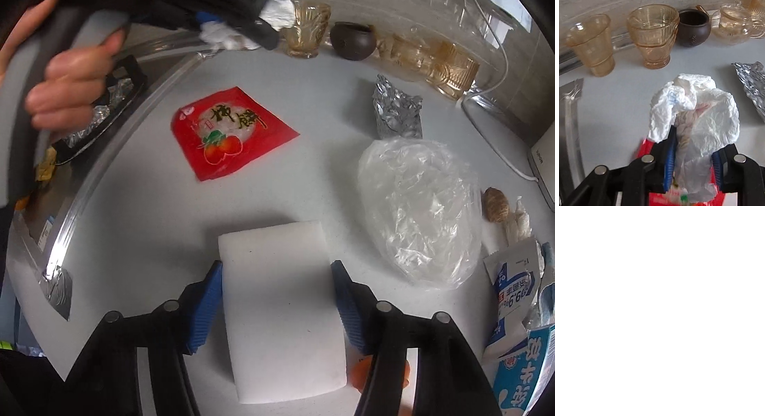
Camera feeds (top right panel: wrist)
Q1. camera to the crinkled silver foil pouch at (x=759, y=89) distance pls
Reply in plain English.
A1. That's 21.6 centimeters.

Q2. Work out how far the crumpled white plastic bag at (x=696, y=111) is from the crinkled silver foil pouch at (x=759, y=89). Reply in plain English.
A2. Looks like 18.9 centimeters.

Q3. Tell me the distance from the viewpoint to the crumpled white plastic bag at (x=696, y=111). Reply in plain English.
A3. I'd say 9.1 centimeters.

